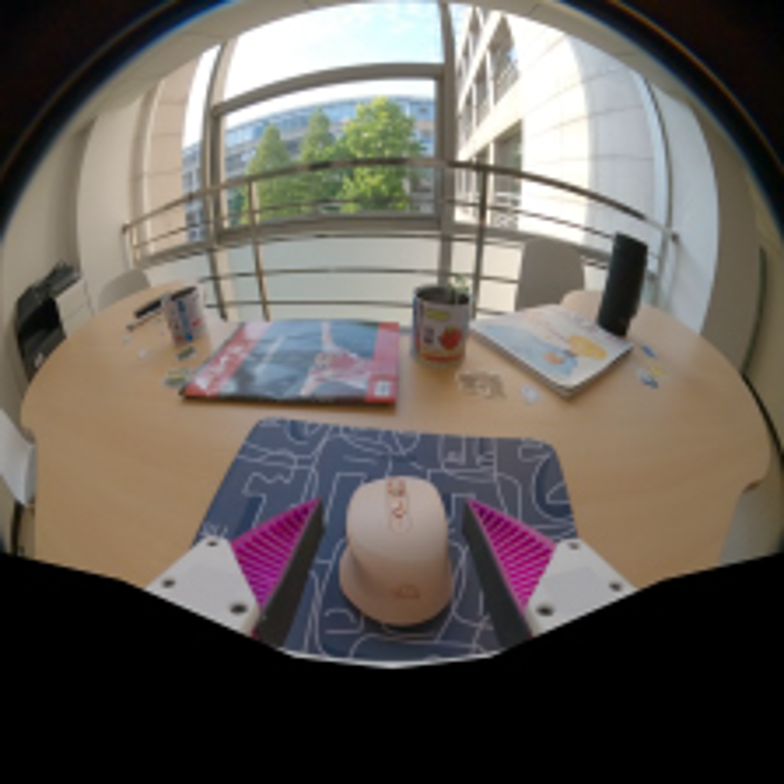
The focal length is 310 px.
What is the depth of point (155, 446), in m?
0.27
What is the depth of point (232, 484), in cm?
23.6
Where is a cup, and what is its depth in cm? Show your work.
Position in the image: (442, 313)
Endpoints: (414, 325), (467, 325)
Apparent span = 467 - 414 = 53 px
Real span ≈ 6.4 cm
Depth = focal length * real span / apparent span = 310 * 6.4 / 53 = 37.4 cm
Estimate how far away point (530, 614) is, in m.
0.06
